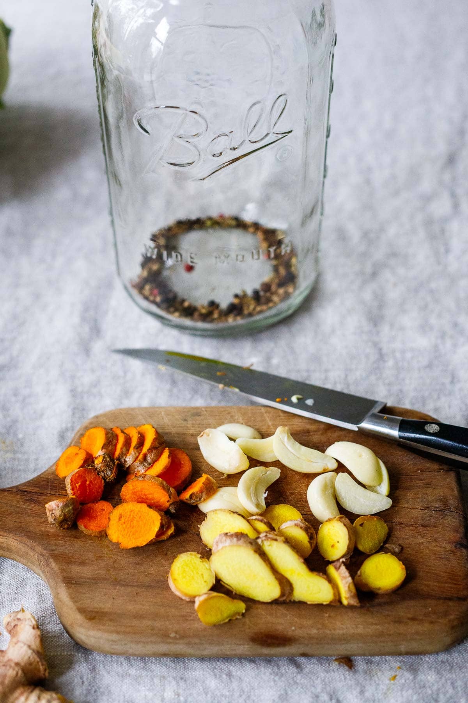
Operator: So how far away from us is the ginger root piece at (x=247, y=569) in this picture?
Robot: 457 mm
Operator: From the camera, how far is the peeled garlic clove at (x=300, y=454)?
Robot: 516 mm
Operator: Estimate, in the real 3D scene, the distance from the ginger root piece at (x=247, y=569) to the sliced turmeric at (x=149, y=493).
Robot: 65 mm
Operator: What's the z-distance of the sliced turmeric at (x=149, y=493) from the camera?
Robot: 493 mm
